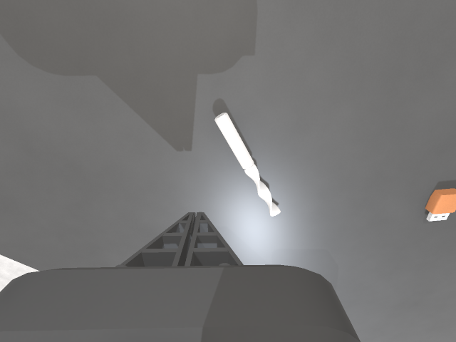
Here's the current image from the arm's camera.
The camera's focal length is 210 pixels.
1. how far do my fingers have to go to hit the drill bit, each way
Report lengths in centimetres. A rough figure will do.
Right by 3 cm; up by 3 cm; forward by 2 cm
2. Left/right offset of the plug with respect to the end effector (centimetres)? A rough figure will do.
Right by 18 cm
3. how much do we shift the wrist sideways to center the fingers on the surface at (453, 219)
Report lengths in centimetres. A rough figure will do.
Right by 21 cm
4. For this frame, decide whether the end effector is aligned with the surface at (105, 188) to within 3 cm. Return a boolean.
False
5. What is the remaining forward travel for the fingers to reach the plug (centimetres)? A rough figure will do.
About 3 cm
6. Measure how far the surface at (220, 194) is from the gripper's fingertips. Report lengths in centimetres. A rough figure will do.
About 4 cm
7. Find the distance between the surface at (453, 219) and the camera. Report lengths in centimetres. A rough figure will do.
About 18 cm
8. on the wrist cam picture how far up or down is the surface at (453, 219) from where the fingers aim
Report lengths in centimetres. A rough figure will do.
Down by 4 cm
